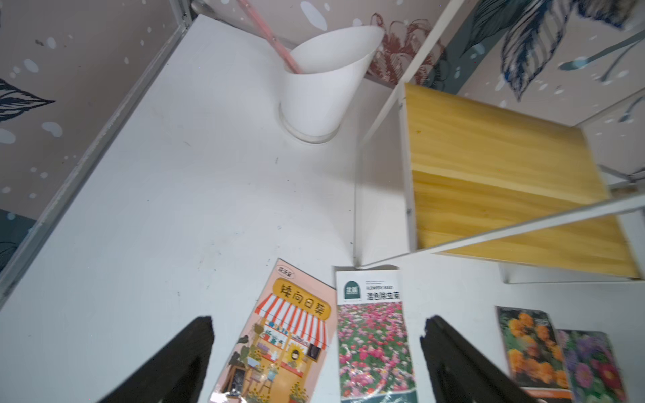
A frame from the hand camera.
[request] How much distance separates the camera from the spot at pixel (170, 35)?
[A] 235 millimetres [B] 485 millimetres
[reply] [B] 485 millimetres
[request] Which object has the greater depth, the spot at pixel (459, 288) or the spot at pixel (332, 304)?
[A] the spot at pixel (459, 288) [B] the spot at pixel (332, 304)
[reply] [A] the spot at pixel (459, 288)
[request] When you look at this photo, can you tell me which of the two, the spot at pixel (470, 358) or the spot at pixel (188, 211), is positioned farther away from the camera that took it?
[A] the spot at pixel (188, 211) [B] the spot at pixel (470, 358)
[reply] [A] the spot at pixel (188, 211)
[request] Does the gap between the lens and the spot at pixel (212, 203) exceed 600 millimetres?
[A] No [B] Yes
[reply] [A] No
[request] Estimate the camera's range to the spot at pixel (96, 113).
[A] 377 millimetres [B] 239 millimetres
[reply] [A] 377 millimetres
[request] What is the Euclidean distance between the spot at pixel (212, 203) and the spot at pixel (332, 304)?
[A] 442 millimetres [B] 119 millimetres [C] 230 millimetres
[reply] [C] 230 millimetres
